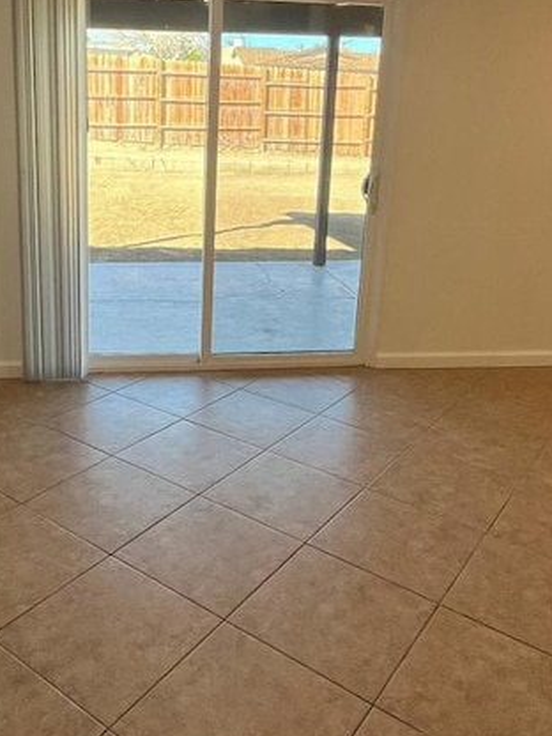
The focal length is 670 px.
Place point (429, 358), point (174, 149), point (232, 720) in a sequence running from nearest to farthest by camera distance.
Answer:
point (232, 720), point (174, 149), point (429, 358)

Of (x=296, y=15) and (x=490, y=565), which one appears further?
(x=296, y=15)

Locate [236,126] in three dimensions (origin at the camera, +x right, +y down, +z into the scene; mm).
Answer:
(-215, -1301, 3390)

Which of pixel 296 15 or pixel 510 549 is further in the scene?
pixel 296 15

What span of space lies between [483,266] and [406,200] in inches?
24.6

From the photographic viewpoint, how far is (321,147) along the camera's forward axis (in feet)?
11.7

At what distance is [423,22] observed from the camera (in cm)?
331

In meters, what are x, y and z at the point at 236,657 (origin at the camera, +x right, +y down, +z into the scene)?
(-0.12, 0.76, 1.95)

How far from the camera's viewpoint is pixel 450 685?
193 cm

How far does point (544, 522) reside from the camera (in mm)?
2677

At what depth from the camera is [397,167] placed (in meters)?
3.60

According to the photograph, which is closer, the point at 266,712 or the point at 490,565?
the point at 266,712

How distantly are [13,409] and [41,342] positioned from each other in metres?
0.42

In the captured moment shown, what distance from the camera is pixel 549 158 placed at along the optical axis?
3.75m

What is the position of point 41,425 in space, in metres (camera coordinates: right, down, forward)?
(-1.09, 0.25, 3.08)

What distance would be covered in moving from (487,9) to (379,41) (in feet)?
1.87

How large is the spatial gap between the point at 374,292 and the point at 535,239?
3.22 ft

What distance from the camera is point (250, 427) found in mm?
3202

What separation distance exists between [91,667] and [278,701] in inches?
19.5

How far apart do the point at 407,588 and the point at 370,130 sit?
236 cm

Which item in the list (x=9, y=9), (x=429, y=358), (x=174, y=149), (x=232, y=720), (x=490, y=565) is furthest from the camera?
(x=429, y=358)

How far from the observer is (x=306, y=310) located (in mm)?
4092

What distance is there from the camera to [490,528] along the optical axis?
8.57 feet
